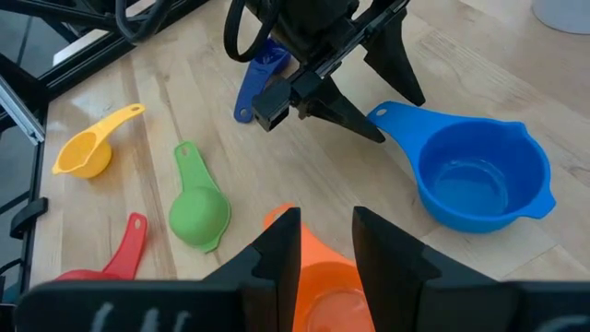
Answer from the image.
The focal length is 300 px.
Before grasping, in my camera's picture, do I need to go up or down to point straight at the orange cup at x=317, y=286?
Down
If the end effector travels 0.056 m straight along where it's pointed, does it stop short of the orange cup at x=317, y=286? Return a boolean.
True
